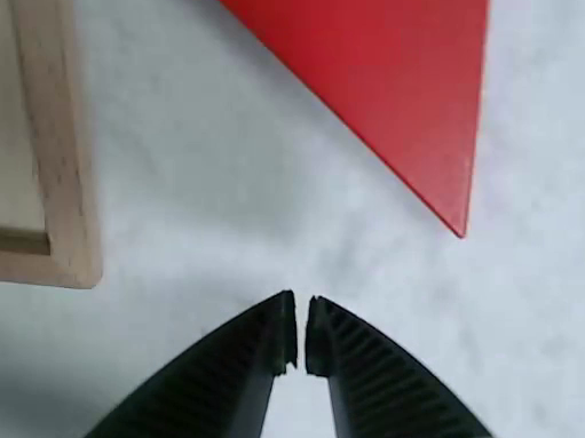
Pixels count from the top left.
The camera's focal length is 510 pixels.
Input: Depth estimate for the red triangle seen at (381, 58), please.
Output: 12 cm.
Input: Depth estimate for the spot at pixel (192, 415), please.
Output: 9 cm.
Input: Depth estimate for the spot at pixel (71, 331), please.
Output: 16 cm.
